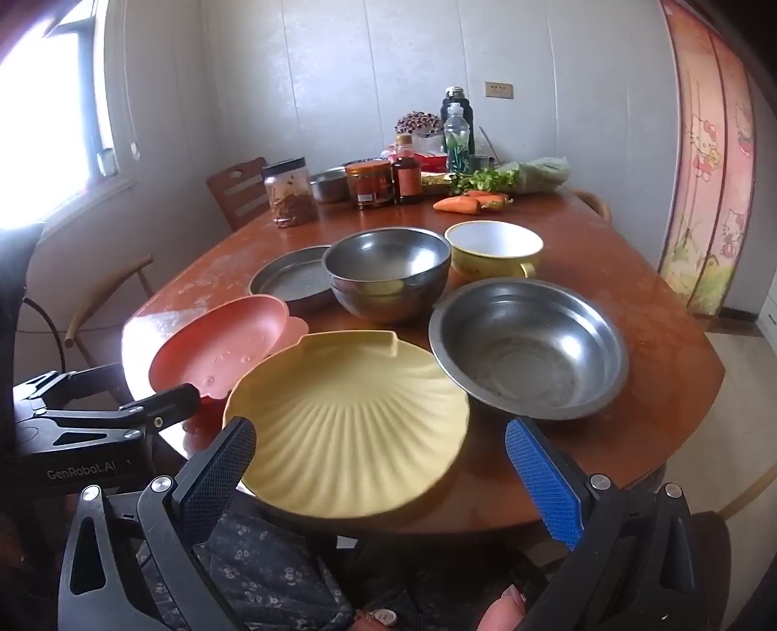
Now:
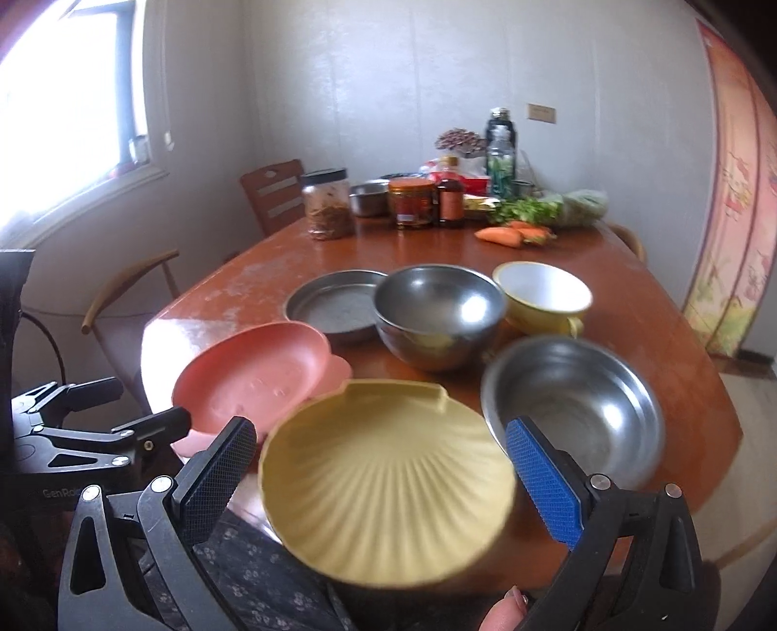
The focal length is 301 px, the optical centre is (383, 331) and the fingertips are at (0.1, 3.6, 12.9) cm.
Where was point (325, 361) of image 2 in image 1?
[285, 324]
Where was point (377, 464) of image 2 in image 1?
[335, 409]
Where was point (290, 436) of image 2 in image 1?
[250, 390]
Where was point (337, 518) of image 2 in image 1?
[298, 460]
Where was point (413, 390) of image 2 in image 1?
[365, 338]
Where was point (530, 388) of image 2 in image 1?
[483, 330]
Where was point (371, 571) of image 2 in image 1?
[330, 505]
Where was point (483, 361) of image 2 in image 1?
[433, 307]
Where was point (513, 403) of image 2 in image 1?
[466, 344]
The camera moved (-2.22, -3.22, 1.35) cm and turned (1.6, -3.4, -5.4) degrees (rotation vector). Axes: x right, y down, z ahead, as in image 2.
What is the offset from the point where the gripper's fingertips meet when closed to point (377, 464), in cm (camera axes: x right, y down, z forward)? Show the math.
In image 1: (335, 409)
Lens distortion: too large to triangulate
Estimated depth ≈ 18.5 cm
Right of the camera ≈ -0.4 cm
Down from the camera ≈ 8.8 cm
Offset = (right, down, depth) − fingertips = (-0.4, 8.8, 18.5) − (0.1, 3.6, 12.9) = (-0.5, 5.2, 5.6) cm
Is that point where the fingertips would close? no
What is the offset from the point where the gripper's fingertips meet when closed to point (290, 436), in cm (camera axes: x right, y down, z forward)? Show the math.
In image 1: (250, 390)
Lens distortion: too large to triangulate
Estimated depth ≈ 18.6 cm
Right of the camera ≈ -6.2 cm
Down from the camera ≈ 7.0 cm
Offset = (right, down, depth) − fingertips = (-6.2, 7.0, 18.6) − (0.1, 3.6, 12.9) = (-6.3, 3.4, 5.7) cm
Is that point where the fingertips would close? no
